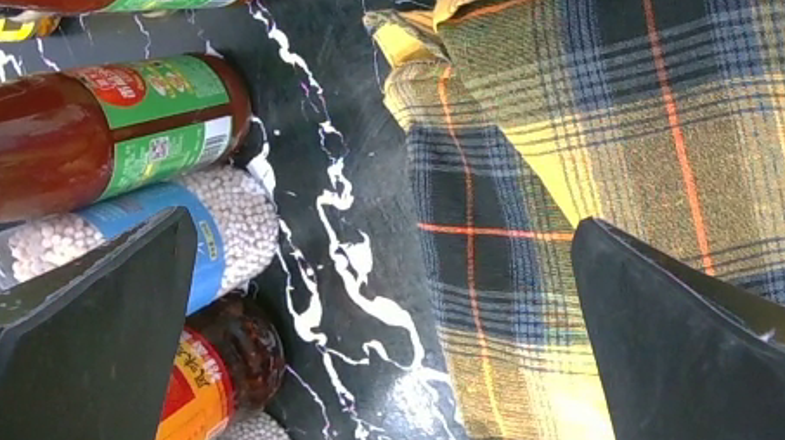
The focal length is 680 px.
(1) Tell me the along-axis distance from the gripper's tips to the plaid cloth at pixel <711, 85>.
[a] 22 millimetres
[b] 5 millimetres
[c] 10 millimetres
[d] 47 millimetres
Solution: [d]
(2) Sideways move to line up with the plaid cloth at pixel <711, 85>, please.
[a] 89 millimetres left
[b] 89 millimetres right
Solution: [b]
